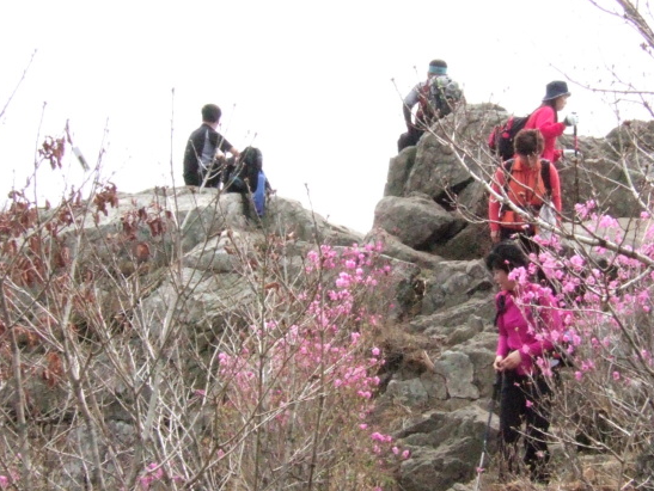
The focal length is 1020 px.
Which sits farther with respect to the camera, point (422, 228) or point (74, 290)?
point (422, 228)

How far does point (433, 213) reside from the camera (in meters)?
13.9

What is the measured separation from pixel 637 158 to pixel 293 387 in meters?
2.37

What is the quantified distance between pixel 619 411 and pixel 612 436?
1.07 m

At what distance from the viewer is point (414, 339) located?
36.7 ft

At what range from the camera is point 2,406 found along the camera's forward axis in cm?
557

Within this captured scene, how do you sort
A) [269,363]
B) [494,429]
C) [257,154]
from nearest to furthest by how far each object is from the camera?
1. [269,363]
2. [494,429]
3. [257,154]

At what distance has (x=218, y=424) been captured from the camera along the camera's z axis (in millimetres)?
5547

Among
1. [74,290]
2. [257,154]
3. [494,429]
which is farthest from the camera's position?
[257,154]

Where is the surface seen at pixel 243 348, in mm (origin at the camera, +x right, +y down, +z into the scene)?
(-528, 655, 6486)

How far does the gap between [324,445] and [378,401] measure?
3.55m

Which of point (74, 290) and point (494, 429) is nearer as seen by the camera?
point (74, 290)

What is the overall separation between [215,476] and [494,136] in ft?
12.8

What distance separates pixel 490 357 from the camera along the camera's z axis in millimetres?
10158

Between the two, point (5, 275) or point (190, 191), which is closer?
point (5, 275)

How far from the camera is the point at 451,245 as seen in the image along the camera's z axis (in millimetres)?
13789

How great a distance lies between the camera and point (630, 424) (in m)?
5.19

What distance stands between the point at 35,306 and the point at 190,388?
107 cm

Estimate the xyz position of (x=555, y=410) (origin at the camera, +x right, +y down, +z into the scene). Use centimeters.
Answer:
(137, 99, 597)

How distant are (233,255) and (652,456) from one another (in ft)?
10.4

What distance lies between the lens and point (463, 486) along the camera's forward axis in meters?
7.97

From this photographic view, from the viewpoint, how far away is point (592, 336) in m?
6.19

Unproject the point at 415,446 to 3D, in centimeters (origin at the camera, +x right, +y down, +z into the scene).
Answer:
(79, 179, 892)
